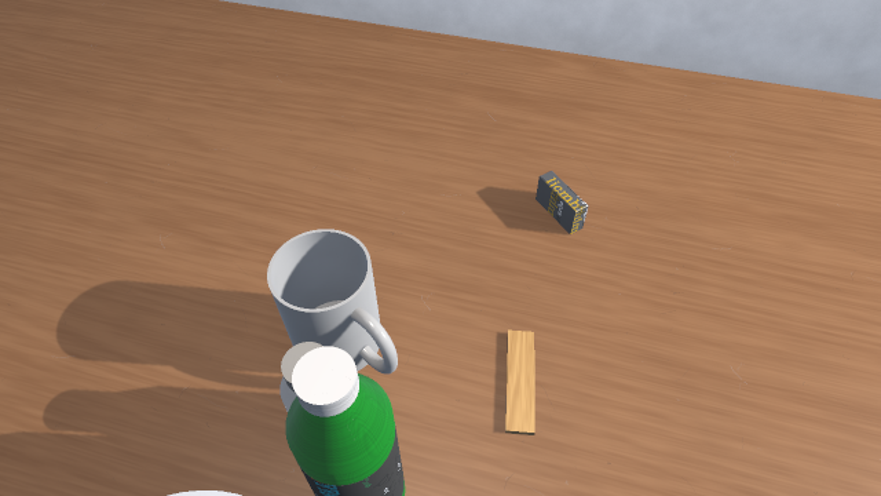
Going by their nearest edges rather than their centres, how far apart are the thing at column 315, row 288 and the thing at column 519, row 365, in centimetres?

8.7 centimeters.

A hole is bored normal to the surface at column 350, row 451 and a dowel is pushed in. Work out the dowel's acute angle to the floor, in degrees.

25°.

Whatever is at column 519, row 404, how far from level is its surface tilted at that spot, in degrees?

0°.

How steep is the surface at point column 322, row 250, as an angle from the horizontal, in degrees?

90°.

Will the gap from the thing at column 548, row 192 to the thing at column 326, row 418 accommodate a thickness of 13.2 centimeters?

Yes.

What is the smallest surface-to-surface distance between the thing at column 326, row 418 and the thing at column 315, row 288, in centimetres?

4.2 centimeters.

